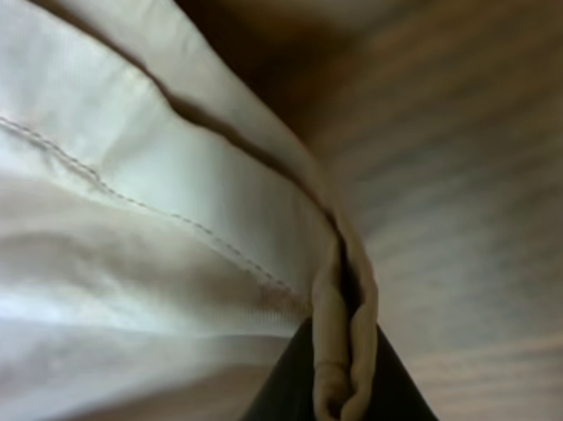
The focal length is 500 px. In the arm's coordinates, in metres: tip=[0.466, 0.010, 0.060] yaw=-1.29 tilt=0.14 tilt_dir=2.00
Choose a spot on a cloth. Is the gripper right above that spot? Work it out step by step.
Cloth: pixel (105, 246)
Spot straight below the gripper: (369, 179)
Gap right in the picture ≈ -0.091 m
Gap up in the picture ≈ -0.030 m
Picture right, in the arm's axes = (cos(yaw), sin(yaw)) = (cos(-1.29), sin(-1.29)) = (0.277, -0.961)
Picture up, in the arm's axes = (-sin(yaw), cos(yaw)) = (0.961, 0.277)
Move = gap right · picture right + gap up · picture up = -0.091 · (0.277, -0.961) + (-0.030) · (0.961, 0.277) = (-0.054, 0.079) m
Target = tip + move = (0.466, 0.010) + (-0.054, 0.079) = (0.412, 0.089) m
Distance to move = √((-0.054)² + 0.079²) = 0.096 m
Lined up (within 0.02 m)? 0.096 ≥ 0.02, so no
